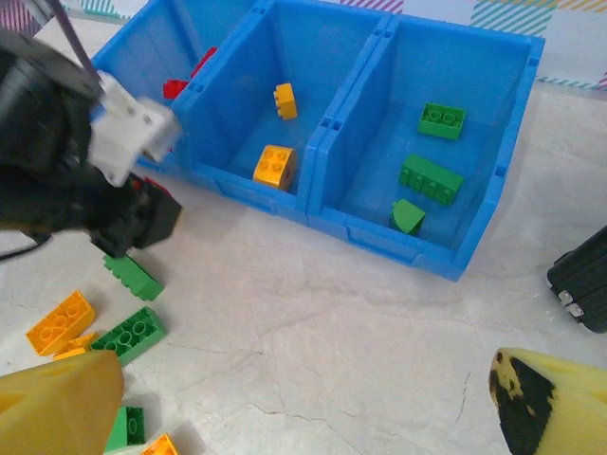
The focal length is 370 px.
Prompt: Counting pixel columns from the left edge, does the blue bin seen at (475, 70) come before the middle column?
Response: no

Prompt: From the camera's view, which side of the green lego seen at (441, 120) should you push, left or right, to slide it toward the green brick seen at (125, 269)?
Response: right

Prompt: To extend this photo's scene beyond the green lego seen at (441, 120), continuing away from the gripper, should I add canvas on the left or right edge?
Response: right

